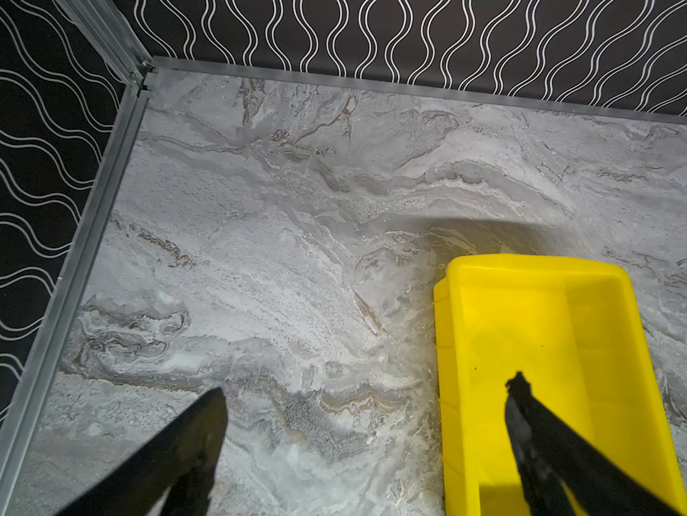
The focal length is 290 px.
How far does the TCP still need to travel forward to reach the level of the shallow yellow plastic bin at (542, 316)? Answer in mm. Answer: 201 millimeters
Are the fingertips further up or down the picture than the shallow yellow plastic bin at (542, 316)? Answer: Down
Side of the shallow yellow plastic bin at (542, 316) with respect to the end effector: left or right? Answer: Right
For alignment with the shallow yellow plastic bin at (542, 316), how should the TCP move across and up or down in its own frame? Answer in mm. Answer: Right 199 millimeters, down 128 millimeters
